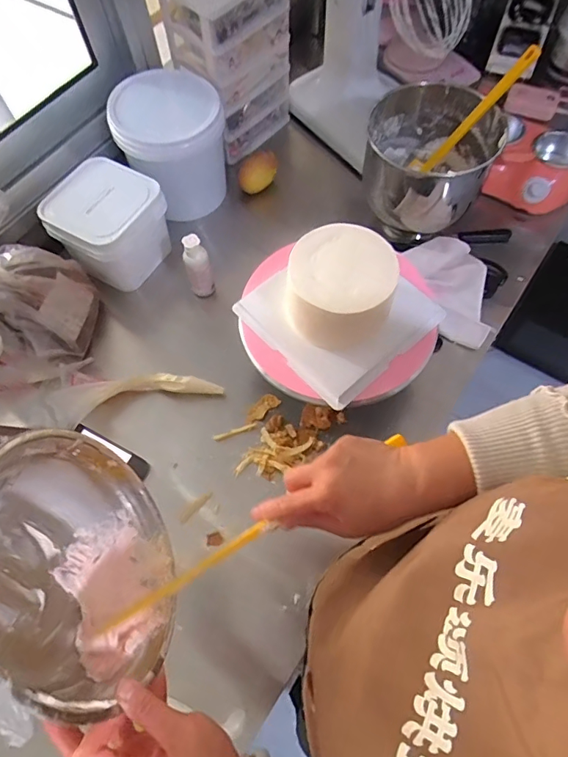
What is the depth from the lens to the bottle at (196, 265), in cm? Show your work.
Edges: (188, 234), (207, 297)
True span across the view ~ 11.6 cm
Span in pixels = sqrt((207 - 188)**2 + (297 - 234)**2) = 66 px
Focal length ~ 480 px
Depth = focal length * true span / span in pixels = 480 * 11.6 / 66 = 84.4 cm
